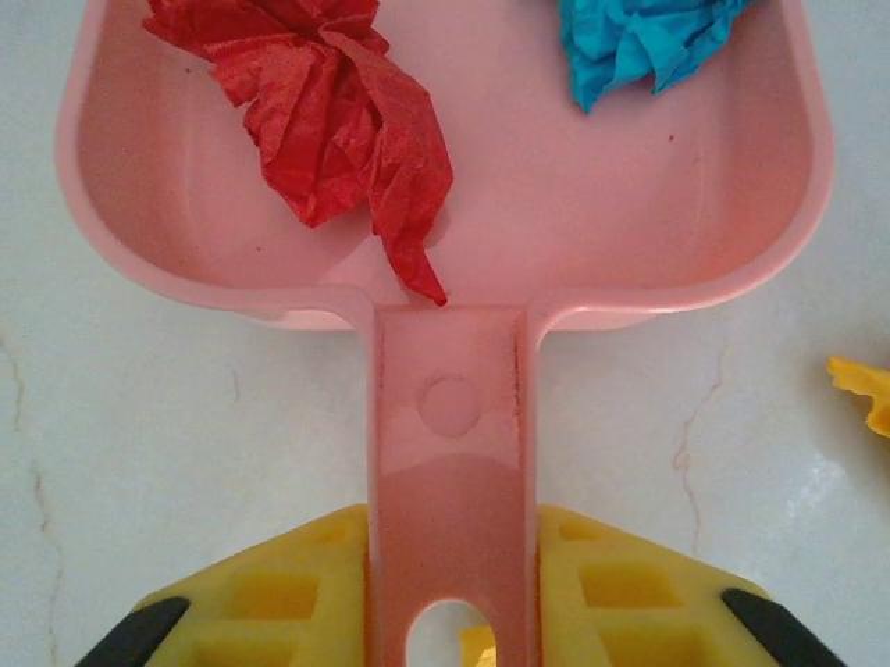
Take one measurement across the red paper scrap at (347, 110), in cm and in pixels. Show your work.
True span ≈ 3.5 cm
Opposite edges: (264, 177), (400, 69)
Span in the image = √((400 - 264)² + (177 - 69)²) = 174 px
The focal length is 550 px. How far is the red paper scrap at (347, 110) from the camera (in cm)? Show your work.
Distance = focal length · true span / span in the image = 550 · 3.5 / 174 = 11.1 cm
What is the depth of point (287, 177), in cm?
11.0
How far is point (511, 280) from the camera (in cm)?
12.6
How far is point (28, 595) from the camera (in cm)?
14.3
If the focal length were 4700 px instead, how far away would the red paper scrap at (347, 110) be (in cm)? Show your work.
Distance = focal length · true span / span in the image = 4700 · 3.5 / 174 = 94.5 cm
